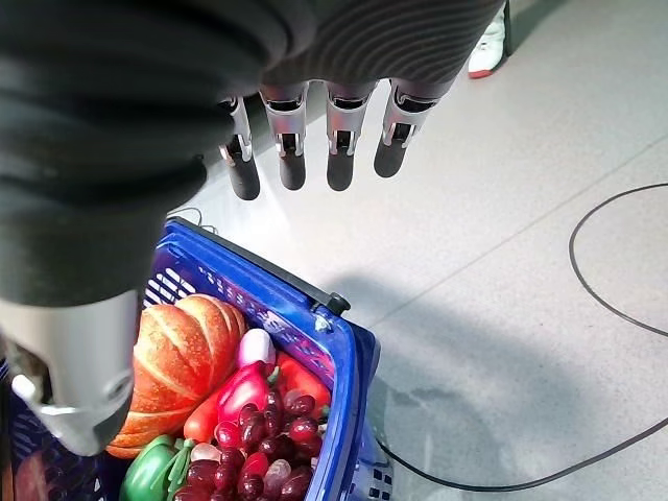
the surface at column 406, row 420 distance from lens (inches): 23.9
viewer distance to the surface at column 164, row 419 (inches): 15.1
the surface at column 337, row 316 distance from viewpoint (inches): 10.3
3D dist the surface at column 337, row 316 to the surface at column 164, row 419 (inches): 10.3
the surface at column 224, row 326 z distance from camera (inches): 17.3
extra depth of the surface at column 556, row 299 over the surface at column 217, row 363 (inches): 8.9
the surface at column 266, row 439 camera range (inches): 12.2
